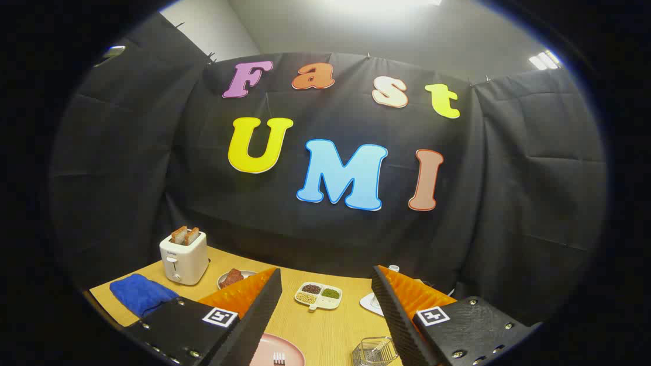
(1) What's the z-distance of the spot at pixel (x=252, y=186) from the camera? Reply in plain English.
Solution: Roughly 87.3 cm from the viewpoint.
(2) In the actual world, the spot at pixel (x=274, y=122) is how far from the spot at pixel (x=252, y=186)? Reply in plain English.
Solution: They're about 37.8 cm apart.
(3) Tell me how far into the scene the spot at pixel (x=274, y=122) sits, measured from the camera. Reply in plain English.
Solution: The depth is 90.1 cm.
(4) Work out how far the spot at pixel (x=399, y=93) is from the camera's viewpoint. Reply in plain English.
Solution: The spot at pixel (x=399, y=93) sits about 89.0 cm away.
